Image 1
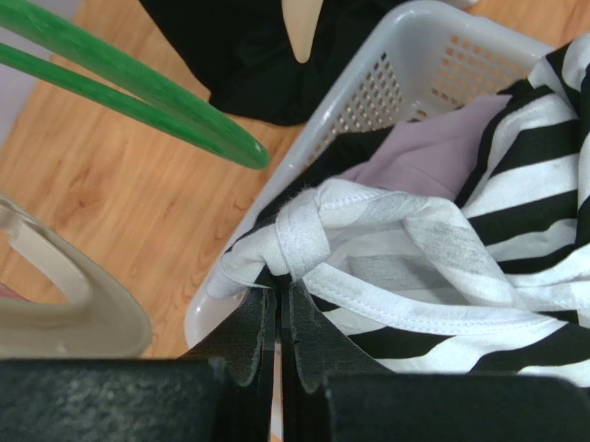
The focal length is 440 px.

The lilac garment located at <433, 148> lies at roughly 28.1 cm from the camera.
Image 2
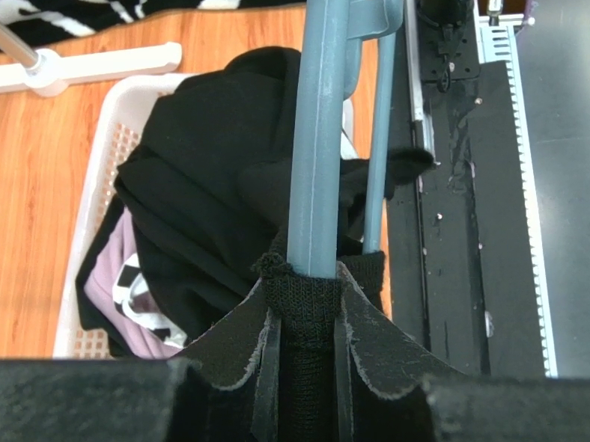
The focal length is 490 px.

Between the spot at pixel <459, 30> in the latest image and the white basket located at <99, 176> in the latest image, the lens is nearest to the white basket located at <99, 176> in the latest image.
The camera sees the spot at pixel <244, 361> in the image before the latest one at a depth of 7.4 cm.
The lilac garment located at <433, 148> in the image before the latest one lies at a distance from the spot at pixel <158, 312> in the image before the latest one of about 34.1 cm.
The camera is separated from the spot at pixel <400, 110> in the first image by 43.4 cm.
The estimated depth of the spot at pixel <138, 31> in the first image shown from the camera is 53.5 cm.
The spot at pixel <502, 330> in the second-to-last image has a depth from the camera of 16.4 cm.
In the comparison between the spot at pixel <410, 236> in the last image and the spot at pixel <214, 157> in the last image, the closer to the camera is the spot at pixel <214, 157> in the last image.
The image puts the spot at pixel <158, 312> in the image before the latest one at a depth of 47.6 cm.
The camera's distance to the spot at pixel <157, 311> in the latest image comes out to 41.8 cm.
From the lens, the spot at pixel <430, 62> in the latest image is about 58.6 cm away.
